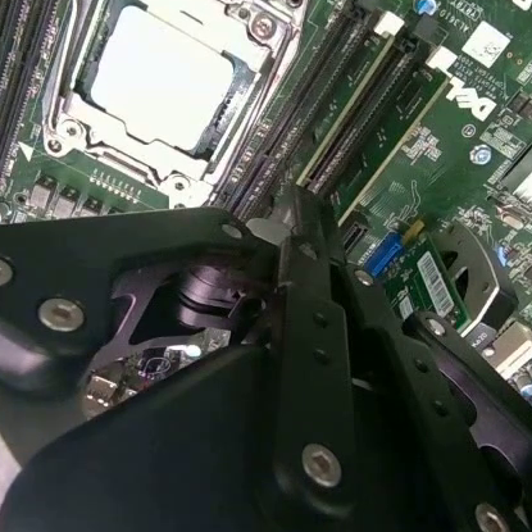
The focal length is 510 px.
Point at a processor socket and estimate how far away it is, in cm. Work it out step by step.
Position in the image: (163, 74)
Edge pixels: (65, 42), (266, 104)
Size in pixels = sqrt((266 - 65)^2 + (104 - 42)^2) = 210 px
Actual size ≈ 7.5 cm
Distance from the camera = focal length * actual size / size in pixels = 510 * 7.5 / 210 = 18.2 cm
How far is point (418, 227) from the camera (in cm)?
20.8
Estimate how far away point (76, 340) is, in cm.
7.1
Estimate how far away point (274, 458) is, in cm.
6.3
